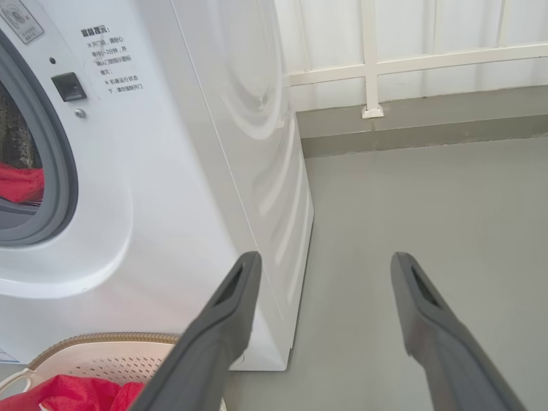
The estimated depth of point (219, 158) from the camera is 34.3 centimetres.
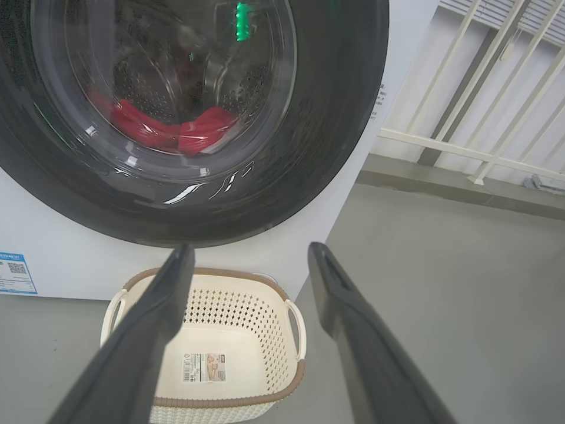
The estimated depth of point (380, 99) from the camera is 39.3 centimetres.
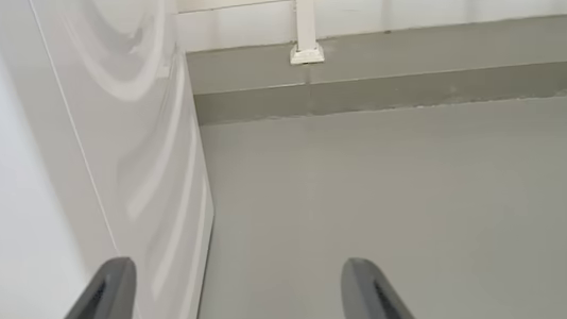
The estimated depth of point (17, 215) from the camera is 30.9 centimetres.
